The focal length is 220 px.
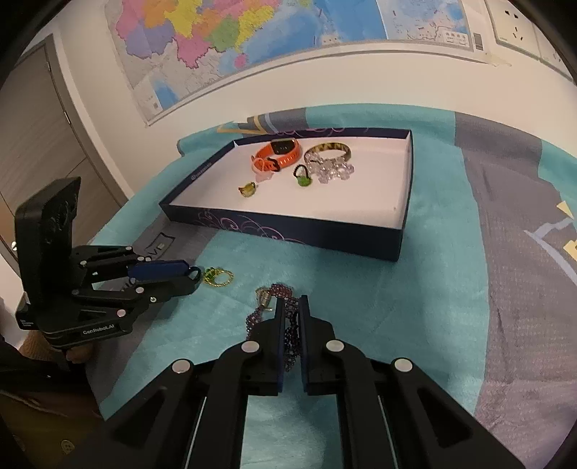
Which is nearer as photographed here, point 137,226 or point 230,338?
point 230,338

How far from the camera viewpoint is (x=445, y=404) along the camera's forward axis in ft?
0.137

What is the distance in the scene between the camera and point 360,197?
0.655 ft

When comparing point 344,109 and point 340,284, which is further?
point 344,109

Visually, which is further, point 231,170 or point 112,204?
point 112,204

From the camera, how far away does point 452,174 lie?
0.601 feet

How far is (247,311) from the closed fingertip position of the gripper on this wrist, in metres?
0.041

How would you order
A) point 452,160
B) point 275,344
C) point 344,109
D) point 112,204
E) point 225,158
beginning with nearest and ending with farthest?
point 275,344 < point 452,160 < point 344,109 < point 225,158 < point 112,204

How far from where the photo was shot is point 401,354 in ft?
0.340

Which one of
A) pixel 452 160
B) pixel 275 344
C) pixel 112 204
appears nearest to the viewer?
pixel 275 344

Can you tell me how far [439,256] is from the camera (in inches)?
5.32

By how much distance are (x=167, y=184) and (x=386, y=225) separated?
43.4cm

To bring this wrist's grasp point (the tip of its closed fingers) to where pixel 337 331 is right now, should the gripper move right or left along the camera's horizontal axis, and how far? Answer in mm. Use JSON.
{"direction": "right", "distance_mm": 28}

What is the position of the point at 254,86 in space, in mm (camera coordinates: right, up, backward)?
(-70, 326, -352)

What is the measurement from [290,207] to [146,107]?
0.715 meters

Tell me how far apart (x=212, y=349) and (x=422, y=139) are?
357mm

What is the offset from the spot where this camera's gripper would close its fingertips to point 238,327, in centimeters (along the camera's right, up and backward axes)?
(-3.8, -1.9, -1.8)

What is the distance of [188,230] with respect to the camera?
253 mm

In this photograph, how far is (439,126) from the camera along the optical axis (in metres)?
0.235

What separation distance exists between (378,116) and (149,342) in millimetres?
412

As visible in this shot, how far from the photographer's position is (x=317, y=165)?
0.232m

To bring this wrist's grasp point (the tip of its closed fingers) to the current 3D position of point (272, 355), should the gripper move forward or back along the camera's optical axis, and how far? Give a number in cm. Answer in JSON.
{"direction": "back", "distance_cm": 5.1}

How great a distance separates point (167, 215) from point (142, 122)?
2.127ft

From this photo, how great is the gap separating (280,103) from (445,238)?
378mm

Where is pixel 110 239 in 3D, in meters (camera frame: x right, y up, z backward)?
(-0.355, 0.021, -0.333)

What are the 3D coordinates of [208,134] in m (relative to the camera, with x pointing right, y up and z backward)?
(-0.207, 0.293, -0.479)

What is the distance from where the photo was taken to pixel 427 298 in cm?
11.9
